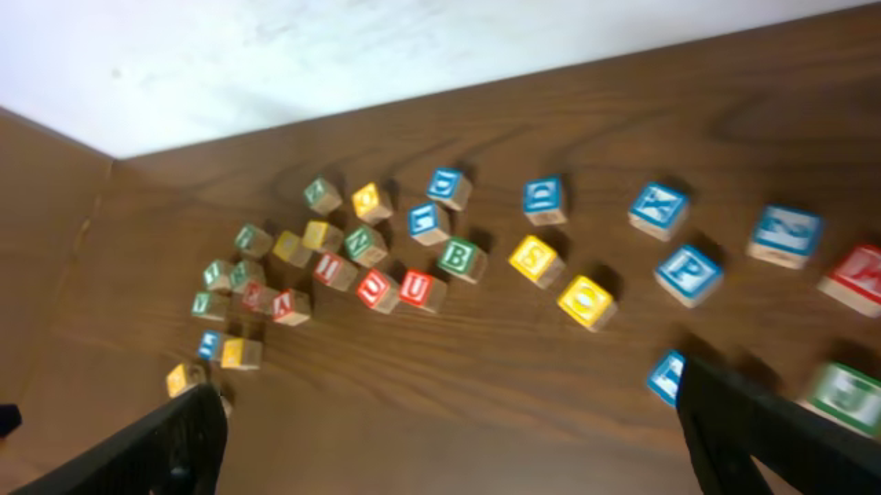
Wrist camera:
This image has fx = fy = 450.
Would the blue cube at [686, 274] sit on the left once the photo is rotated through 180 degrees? Yes.
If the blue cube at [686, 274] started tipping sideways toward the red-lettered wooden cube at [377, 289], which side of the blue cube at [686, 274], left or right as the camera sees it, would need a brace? Left.
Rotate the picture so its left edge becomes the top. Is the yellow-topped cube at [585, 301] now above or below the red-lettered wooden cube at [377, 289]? Below.
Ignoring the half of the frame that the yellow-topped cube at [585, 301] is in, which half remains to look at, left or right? Left.
